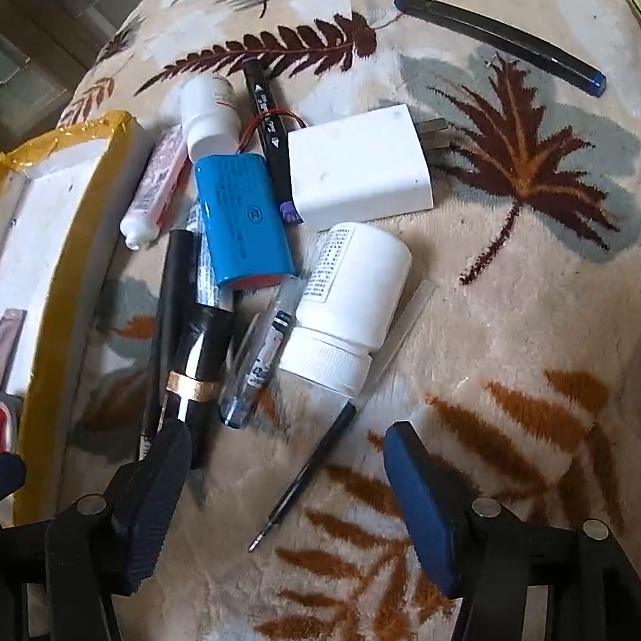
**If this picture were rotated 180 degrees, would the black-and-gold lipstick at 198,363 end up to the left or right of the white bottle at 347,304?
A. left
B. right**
B.

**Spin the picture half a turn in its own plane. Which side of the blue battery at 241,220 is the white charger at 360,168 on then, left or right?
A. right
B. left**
B.

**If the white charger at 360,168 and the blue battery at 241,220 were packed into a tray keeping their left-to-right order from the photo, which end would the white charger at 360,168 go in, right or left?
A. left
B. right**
B.

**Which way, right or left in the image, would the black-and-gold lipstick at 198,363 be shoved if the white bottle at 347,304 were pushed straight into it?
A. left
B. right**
A.

